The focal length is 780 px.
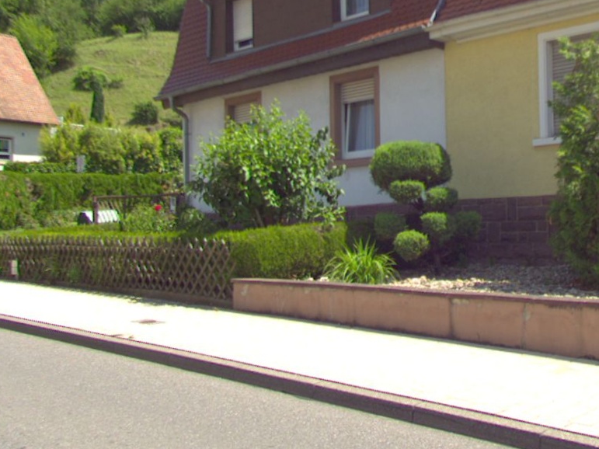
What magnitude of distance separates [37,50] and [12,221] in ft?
134

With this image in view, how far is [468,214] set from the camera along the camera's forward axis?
1100 centimetres

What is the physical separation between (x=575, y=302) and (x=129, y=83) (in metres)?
66.8

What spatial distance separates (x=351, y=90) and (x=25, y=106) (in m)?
34.2

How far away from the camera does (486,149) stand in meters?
12.3

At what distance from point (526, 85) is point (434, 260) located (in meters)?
3.07

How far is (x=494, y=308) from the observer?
712 centimetres

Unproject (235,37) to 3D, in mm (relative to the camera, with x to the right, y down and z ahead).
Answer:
(-1401, -4138, 17841)

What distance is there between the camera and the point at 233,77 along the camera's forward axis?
16.7 metres

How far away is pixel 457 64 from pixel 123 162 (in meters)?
33.5

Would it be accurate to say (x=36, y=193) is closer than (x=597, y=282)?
No

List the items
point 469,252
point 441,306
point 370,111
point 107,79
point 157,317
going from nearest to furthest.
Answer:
1. point 441,306
2. point 157,317
3. point 469,252
4. point 370,111
5. point 107,79

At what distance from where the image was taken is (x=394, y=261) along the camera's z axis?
11.7 metres

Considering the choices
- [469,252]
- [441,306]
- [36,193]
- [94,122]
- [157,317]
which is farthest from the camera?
[94,122]

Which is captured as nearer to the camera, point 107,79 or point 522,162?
point 522,162

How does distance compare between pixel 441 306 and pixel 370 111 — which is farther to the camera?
pixel 370 111

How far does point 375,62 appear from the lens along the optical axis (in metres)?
14.2

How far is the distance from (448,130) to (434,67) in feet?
3.67

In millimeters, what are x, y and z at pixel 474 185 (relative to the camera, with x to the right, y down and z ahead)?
(2896, -629, 12491)

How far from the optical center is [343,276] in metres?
9.97

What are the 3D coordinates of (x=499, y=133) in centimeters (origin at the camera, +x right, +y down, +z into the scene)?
(323, -143, 1210)

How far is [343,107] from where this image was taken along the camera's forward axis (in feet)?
50.2

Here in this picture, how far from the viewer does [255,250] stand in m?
10.1
